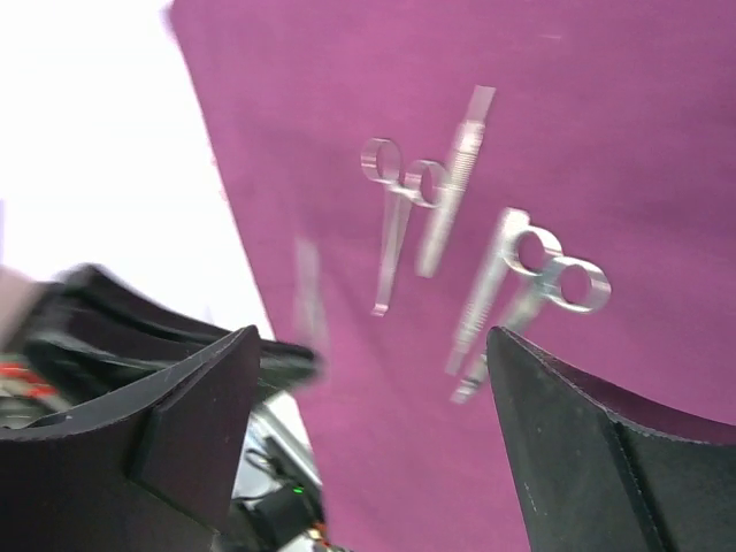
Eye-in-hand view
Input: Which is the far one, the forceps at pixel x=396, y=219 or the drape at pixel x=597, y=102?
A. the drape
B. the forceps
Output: B.
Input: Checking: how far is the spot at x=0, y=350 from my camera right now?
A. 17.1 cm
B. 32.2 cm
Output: A.
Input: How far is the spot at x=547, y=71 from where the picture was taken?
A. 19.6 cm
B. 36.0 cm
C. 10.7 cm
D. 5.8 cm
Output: A.
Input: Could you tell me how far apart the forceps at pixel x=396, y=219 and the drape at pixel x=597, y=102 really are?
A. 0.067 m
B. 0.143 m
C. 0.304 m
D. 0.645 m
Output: B.
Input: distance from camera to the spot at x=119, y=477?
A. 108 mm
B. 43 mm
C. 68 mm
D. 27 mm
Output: C.
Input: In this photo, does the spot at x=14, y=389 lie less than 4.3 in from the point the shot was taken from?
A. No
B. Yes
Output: A.
